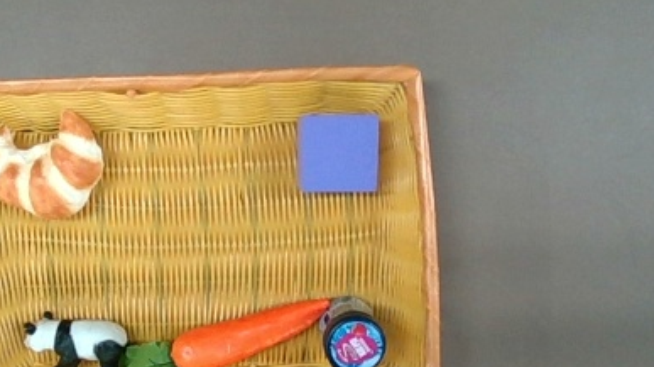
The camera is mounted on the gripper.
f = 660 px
**Would the test x > width / 2 evaluate to true for the basket near (200, 230)?**
no

**If someone wrote a plus sign in front of their answer for the length of the purple cube near (338, 142) minus the length of the basket near (200, 230), did they err?**
yes

**Suppose the basket near (200, 230) exactly fills one box and the purple cube near (338, 142) exactly fills another. Which box holds the purple cube near (338, 142), the smaller box or the bigger box?**
the smaller box

